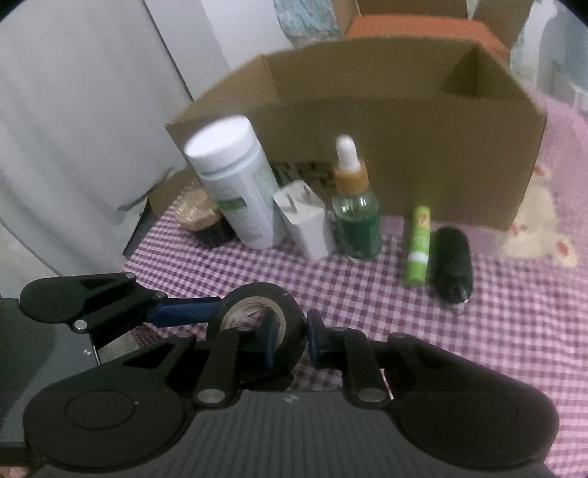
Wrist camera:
- How much jaw opening does the white-lidded jar @ (x=225, y=153) require (cm)? Reply in plain English.
- 4.6 cm wide.
- For the log: distance between the cardboard box @ (x=445, y=131) and the small dropper bottle @ (x=356, y=206) (cm)? Reply in plain English.
- I'd say 7.5 cm.
- How wide does the hand have to open to take the small dropper bottle @ (x=356, y=206) (cm)? Reply in plain English.
- The small dropper bottle @ (x=356, y=206): about 2.6 cm.
- Compute the norm of the vector from the white-lidded jar @ (x=225, y=153) to the pink checked cloth @ (x=523, y=322). Use cm. Reply in plain English.
- Straight line: 22.8 cm.
